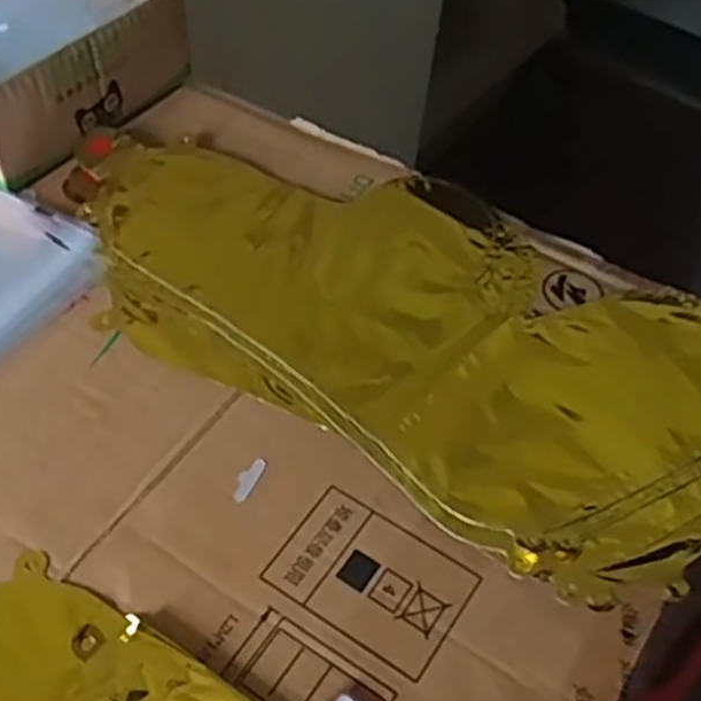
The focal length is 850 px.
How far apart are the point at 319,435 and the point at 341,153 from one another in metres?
0.249

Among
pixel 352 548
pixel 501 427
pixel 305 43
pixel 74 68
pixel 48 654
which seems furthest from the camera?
pixel 305 43

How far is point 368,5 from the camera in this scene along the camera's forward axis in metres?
1.388

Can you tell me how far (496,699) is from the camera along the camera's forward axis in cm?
37.7

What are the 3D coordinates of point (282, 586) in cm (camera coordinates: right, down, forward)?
(-3.3, 11.5, 40.0)

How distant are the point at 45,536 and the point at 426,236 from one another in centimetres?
31.0

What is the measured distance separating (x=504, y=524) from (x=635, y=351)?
14.8 centimetres

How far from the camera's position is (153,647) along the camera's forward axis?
362mm

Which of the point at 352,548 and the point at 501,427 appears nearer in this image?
the point at 352,548

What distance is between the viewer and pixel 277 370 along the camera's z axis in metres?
0.481

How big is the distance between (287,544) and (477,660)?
0.354 feet

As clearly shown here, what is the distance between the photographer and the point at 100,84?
1.955 feet

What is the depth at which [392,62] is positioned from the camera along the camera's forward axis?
142.5 centimetres

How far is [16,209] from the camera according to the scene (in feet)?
1.801

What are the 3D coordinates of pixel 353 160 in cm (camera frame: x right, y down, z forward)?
(0.1, -13.0, 61.9)

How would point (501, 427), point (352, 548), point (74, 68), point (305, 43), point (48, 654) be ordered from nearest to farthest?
1. point (48, 654)
2. point (352, 548)
3. point (501, 427)
4. point (74, 68)
5. point (305, 43)

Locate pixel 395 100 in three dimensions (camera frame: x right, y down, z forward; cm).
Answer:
(7.0, -40.0, 146.2)

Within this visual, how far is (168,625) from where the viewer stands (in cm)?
38.1

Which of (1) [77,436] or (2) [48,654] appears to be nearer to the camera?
(2) [48,654]

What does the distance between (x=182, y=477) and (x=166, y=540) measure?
0.122 ft

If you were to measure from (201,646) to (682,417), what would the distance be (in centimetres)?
29.6

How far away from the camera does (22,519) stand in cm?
41.0

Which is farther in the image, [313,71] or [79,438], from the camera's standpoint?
[313,71]
